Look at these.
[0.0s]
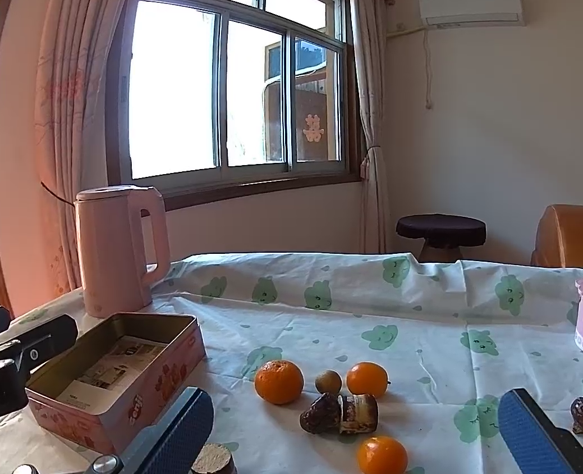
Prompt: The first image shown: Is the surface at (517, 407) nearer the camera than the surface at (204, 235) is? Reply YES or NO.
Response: YES.

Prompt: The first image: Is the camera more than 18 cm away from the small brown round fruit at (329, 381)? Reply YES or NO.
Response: YES.

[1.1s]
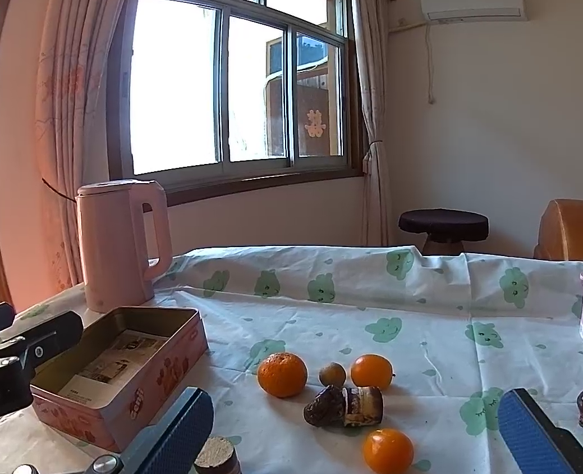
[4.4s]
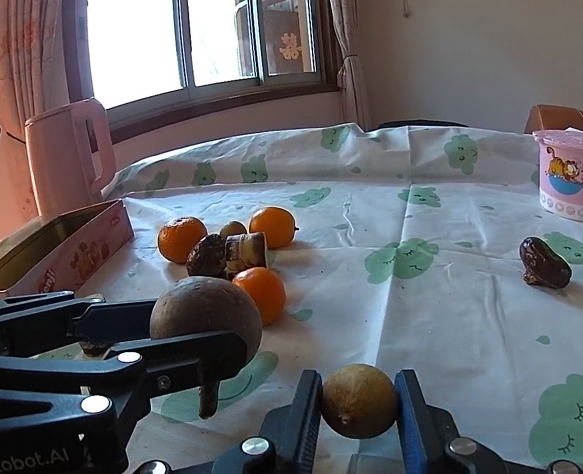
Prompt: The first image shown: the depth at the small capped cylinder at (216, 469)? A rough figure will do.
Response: I'd estimate 19 cm.

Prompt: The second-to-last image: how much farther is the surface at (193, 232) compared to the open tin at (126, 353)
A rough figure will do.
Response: Roughly 113 cm.

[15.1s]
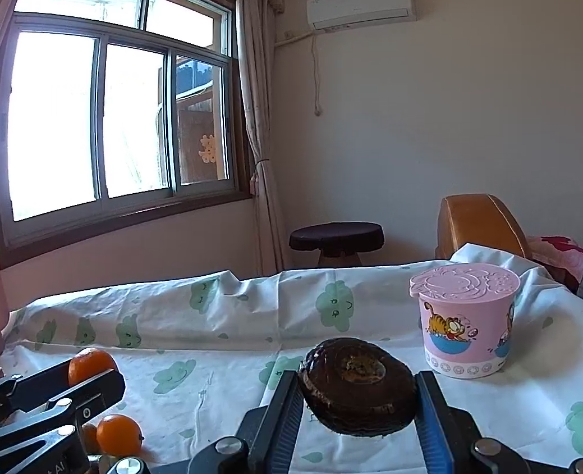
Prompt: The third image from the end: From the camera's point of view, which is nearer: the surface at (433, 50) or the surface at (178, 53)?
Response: The surface at (178, 53) is nearer the lens.

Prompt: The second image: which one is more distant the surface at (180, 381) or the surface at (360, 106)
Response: The surface at (360, 106), by depth.

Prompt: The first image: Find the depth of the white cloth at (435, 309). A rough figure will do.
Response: The camera is 45 cm from the white cloth at (435, 309).

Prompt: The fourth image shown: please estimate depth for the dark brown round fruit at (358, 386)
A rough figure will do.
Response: 10 cm from the camera.

